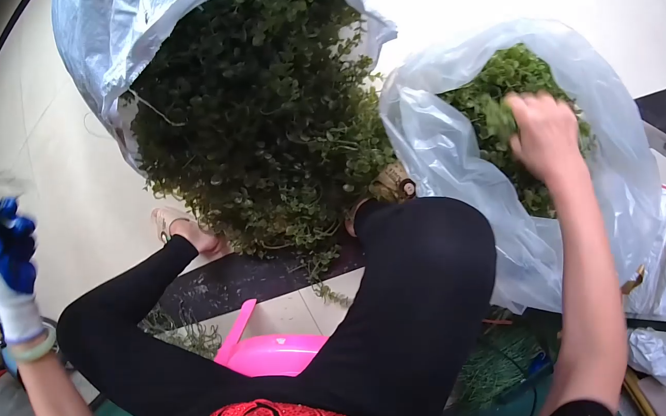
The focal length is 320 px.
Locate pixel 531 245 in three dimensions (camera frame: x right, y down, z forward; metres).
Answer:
(0.298, 0.055, 0.409)

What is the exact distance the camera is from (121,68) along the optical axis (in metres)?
0.242

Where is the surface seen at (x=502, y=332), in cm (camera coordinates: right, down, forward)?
(41.2, 30.4, 65.2)

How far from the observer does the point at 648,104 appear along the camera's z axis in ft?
1.772

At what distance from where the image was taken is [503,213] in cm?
39.2

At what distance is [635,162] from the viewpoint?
312 mm

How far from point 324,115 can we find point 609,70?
46.0 centimetres

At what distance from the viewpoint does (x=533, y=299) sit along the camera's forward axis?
40.5 cm

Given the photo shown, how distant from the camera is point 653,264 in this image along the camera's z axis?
1.226 ft

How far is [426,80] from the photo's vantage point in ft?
1.158

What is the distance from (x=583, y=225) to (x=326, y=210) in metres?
0.484

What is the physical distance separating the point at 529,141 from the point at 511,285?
0.228m

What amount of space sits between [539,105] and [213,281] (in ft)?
2.648

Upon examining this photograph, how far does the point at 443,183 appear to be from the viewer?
36.6 centimetres

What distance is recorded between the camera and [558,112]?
284 mm

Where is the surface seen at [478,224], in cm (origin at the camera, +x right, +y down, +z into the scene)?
(13.6, 1.4, 27.6)
